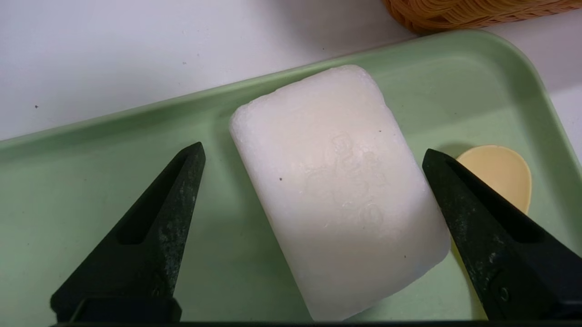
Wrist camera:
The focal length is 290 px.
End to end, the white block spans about eight centimetres.
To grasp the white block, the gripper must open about six centimetres.
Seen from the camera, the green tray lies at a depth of twelve centimetres.
